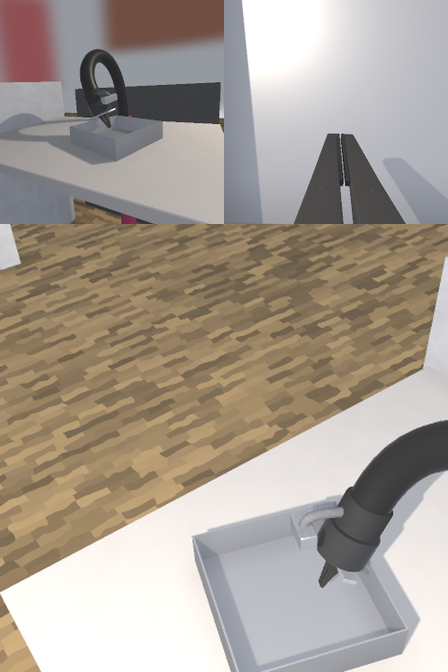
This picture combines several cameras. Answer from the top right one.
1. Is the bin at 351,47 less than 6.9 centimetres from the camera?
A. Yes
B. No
B
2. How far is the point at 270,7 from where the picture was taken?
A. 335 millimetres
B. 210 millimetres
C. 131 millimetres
C
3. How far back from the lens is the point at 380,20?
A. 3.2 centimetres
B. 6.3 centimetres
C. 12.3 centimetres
C
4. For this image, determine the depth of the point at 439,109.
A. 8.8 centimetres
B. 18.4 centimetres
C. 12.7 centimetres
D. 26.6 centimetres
C
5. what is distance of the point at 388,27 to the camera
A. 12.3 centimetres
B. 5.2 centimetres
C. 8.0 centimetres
A
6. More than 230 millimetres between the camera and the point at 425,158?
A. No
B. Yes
A
